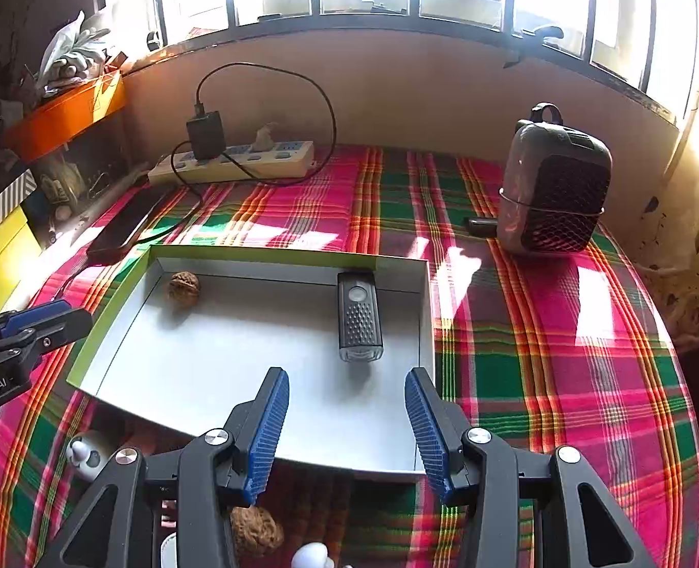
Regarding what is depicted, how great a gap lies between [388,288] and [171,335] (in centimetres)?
17.7

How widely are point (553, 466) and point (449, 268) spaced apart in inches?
8.78

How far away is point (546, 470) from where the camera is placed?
6.0cm

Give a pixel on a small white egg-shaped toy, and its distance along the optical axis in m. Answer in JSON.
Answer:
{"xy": [313, 563], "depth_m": 0.102}

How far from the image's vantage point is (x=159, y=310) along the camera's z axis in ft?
0.773

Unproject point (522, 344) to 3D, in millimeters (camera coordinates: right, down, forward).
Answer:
(133, 46, 213)

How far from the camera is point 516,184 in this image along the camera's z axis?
0.238 meters

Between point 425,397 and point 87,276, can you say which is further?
point 87,276

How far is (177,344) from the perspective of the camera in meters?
0.212

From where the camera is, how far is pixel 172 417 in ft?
0.562

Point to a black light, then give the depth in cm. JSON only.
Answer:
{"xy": [359, 317], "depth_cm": 20.1}

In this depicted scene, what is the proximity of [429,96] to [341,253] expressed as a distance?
0.335 meters

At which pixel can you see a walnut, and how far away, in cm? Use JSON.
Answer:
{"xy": [184, 287], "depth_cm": 22.7}

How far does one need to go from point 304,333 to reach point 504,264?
0.197 meters

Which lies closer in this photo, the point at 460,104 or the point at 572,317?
the point at 572,317

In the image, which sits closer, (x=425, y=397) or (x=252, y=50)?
(x=425, y=397)

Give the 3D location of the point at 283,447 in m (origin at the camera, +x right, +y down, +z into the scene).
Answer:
(-0.039, 0.095, 0.164)

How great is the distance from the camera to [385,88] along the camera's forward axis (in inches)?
15.87

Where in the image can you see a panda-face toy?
(86, 455)

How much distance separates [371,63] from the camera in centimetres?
37.8

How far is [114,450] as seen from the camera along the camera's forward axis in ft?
0.486

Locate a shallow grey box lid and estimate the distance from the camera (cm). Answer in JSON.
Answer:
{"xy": [224, 363], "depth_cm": 20.2}
